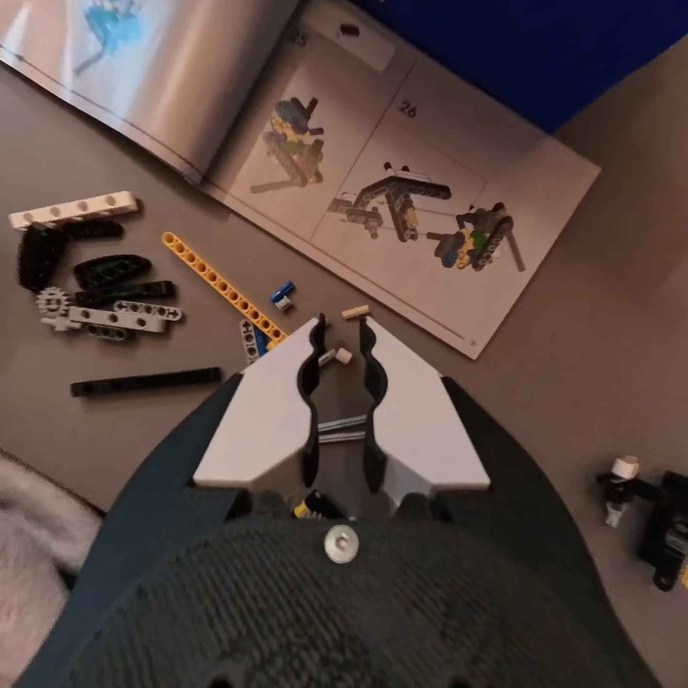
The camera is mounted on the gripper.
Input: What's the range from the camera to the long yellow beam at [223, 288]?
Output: 169 mm
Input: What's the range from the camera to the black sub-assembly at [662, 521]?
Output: 163 mm
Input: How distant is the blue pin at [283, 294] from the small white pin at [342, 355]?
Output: 49 mm
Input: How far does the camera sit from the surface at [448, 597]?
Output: 44 mm
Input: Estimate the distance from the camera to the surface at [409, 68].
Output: 159 mm
